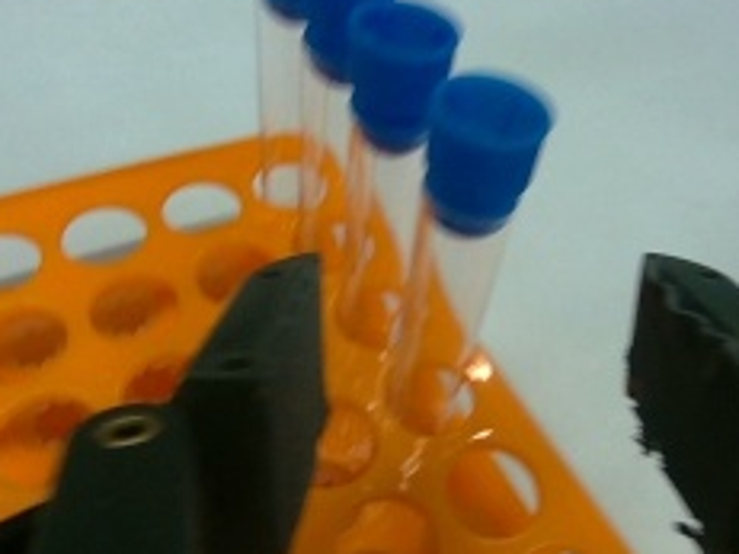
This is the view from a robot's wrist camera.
Of the spot at [644, 203] and the spot at [487, 148], the shallower in depth is the spot at [487, 148].
Going straight from the spot at [475, 24] to the spot at [7, 232] covers 23.8 cm.
The spot at [187, 94] sits 27.1 cm from the camera.
Between the spot at [62, 59] and the spot at [7, 232], the greater distance from the camera belongs to the spot at [62, 59].
